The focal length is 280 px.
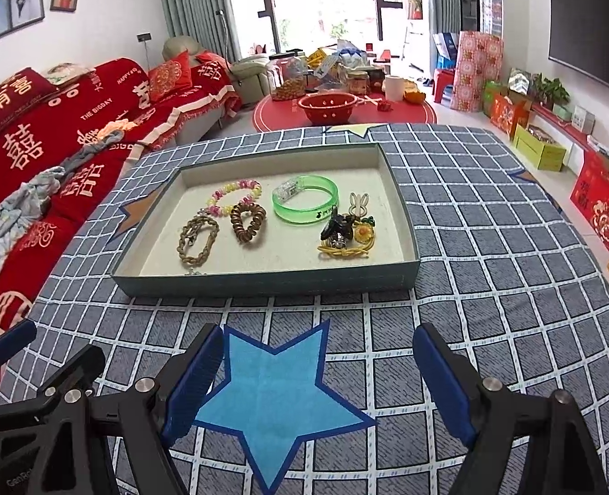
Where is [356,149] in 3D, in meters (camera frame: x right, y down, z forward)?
(0.068, -0.129, 0.348)

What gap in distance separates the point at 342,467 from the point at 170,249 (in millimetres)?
277

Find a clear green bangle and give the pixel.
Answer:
(306,200)

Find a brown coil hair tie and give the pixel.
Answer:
[248, 220]

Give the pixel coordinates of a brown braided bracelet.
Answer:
(197,236)

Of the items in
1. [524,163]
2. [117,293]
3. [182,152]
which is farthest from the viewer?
[524,163]

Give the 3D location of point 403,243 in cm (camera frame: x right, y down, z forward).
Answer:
(9.2, -0.4, 24.9)

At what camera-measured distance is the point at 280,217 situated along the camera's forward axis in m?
0.304

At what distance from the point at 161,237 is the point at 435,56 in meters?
3.456

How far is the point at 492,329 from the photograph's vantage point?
0.179 m

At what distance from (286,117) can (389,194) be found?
2.428 feet

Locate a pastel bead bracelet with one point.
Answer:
(236, 191)

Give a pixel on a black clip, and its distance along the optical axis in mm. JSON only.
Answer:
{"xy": [345, 239], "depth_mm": 264}

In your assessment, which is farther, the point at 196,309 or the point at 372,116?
the point at 372,116

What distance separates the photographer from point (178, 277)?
220 mm

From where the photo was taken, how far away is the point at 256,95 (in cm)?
227.5

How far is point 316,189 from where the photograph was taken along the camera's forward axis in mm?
334

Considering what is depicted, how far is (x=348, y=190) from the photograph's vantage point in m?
0.329

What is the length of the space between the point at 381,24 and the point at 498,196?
15.412 feet

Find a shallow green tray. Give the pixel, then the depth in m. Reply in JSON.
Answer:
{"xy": [270, 282], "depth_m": 0.218}

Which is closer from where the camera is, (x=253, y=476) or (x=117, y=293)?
(x=253, y=476)

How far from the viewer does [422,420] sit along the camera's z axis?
145 millimetres

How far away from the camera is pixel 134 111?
1.572 m
